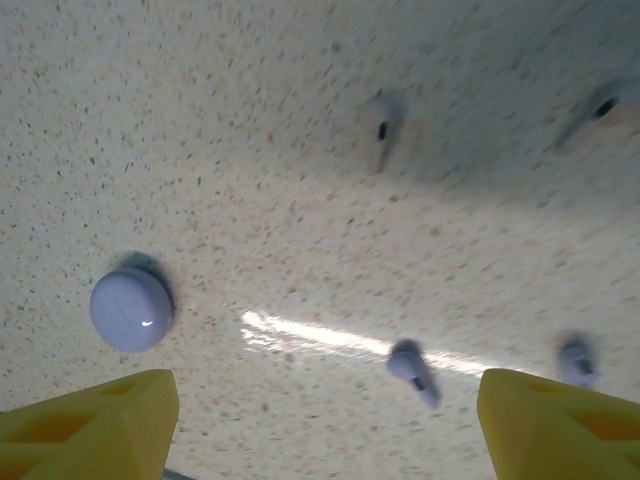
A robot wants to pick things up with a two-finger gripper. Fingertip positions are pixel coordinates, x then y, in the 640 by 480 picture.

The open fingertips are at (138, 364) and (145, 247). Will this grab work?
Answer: Yes

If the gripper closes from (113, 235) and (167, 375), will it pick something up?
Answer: Yes

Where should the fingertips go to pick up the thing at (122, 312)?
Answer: [[114, 252], [162, 362]]

